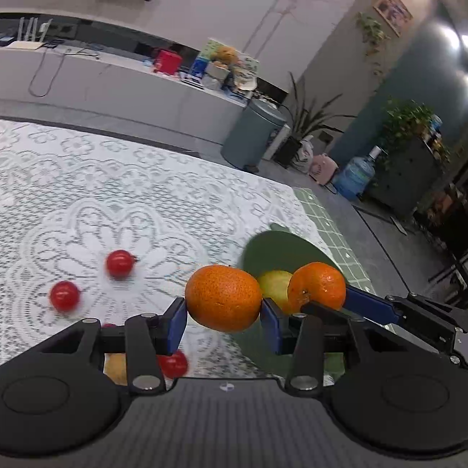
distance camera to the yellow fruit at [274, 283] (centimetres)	31.9
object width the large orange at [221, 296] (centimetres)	4.1
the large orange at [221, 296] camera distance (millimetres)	135
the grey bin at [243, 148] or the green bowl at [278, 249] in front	green bowl
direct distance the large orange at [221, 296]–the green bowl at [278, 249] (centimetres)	23.5
